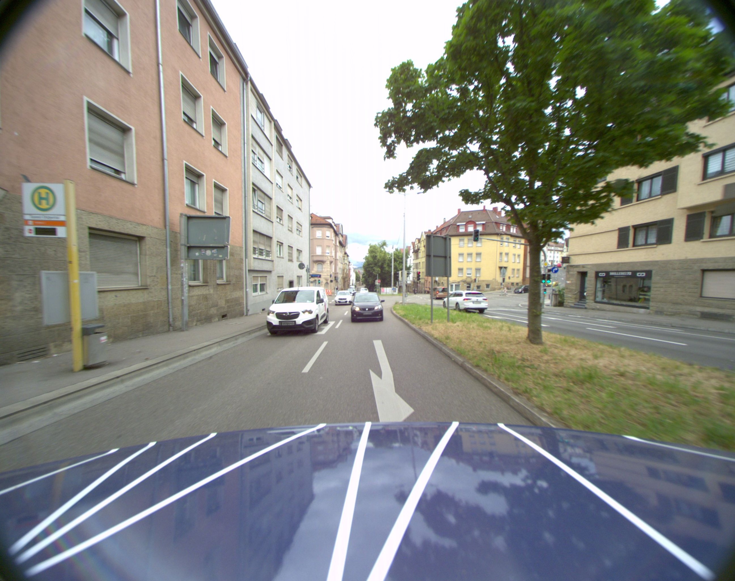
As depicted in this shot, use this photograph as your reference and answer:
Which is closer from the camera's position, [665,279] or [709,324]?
[709,324]

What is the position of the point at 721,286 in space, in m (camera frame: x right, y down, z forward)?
(18.18, -0.36, 13.30)

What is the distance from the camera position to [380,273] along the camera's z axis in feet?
199

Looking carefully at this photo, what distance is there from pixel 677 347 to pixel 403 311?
11646 mm

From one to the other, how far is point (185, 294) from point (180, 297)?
245 mm

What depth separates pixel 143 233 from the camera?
25.2 ft

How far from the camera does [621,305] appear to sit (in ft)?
60.5

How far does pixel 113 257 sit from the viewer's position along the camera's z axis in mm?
7041

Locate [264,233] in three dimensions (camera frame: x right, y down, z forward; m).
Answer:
(-6.76, -3.91, 16.77)

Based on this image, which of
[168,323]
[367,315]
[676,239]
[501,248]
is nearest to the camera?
[168,323]

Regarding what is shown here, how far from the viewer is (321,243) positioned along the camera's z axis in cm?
4981

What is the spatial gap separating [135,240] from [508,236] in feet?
195

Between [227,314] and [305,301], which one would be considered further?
[227,314]

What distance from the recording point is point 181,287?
8.81m

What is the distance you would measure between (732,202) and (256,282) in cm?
1748

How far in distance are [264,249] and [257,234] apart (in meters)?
1.21

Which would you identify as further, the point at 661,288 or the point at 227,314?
the point at 661,288

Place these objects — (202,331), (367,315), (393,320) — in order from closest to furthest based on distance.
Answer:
1. (202,331)
2. (367,315)
3. (393,320)

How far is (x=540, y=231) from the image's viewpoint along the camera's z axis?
5.81 metres

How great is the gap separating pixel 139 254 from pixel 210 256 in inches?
73.0

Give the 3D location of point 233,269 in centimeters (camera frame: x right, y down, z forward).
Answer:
(-685, -118, 1306)

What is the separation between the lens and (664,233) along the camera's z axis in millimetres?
15636

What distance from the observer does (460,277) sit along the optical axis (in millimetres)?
56626
